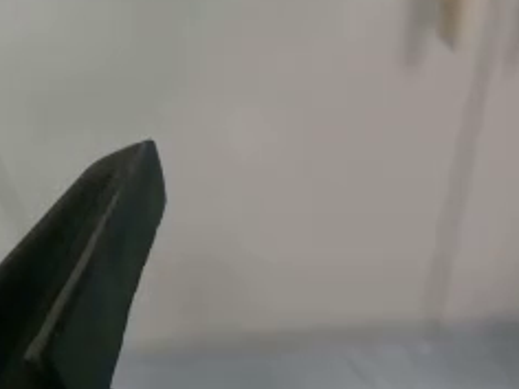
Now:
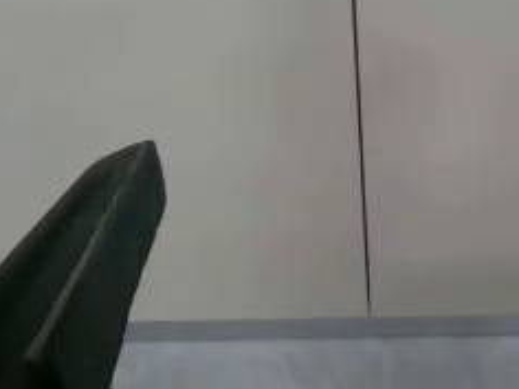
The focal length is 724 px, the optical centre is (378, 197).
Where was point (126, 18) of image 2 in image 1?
[282, 110]
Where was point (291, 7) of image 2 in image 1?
[426, 100]
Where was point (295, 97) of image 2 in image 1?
[410, 162]
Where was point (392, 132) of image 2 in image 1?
[482, 185]
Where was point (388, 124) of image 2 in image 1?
[480, 179]
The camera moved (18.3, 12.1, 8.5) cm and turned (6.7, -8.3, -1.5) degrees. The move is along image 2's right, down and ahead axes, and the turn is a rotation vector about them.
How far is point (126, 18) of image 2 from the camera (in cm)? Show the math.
In image 1: (282, 110)
Lens distortion: small
Without the rotation = (282, 110) rotated by (-6.7, 8.3, 1.5) degrees = (389, 195)
Shift in x = 389 - 126 = 263 px
Pixels from centre = 389 - 378 = 11 px
Depth = (focal length * move right - pixels from centre * move ahead) / shift = (724 * 18.3 - 11 * 8.5) / 263 = (13249.2 - 93.5) / 263 = 13155.7 / 263 = 50.0 cm
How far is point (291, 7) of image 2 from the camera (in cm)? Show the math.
In image 1: (426, 100)
Lens distortion: small
Without the rotation = (426, 100) rotated by (-6.7, 8.3, 1.5) degrees = (534, 187)
Shift in x = 534 - 291 = 243 px
Pixels from centre = 534 - 378 = 156 px
Depth = (focal length * move right - pixels from centre * move ahead) / shift = (724 * 18.3 - 156 * 8.5) / 243 = (13249.2 - 1326) / 243 = 11923.2 / 243 = 49.1 cm
